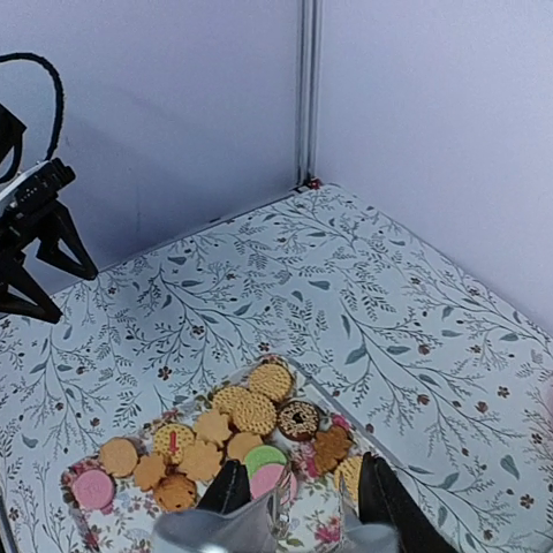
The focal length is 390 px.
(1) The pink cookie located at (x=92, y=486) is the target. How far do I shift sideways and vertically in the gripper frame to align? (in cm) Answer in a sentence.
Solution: The sideways and vertical offset from the gripper's axis to the pink cookie located at (x=92, y=486) is 21.1cm left and 24.4cm down.
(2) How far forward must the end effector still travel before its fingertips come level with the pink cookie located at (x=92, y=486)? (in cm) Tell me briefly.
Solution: Approx. 13.7cm.
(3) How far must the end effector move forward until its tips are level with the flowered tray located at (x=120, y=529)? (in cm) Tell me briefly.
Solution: About 10.2cm along the axis.
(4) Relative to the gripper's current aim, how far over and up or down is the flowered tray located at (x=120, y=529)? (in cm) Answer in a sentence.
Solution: Adjust 17.4cm left and 26.3cm down.
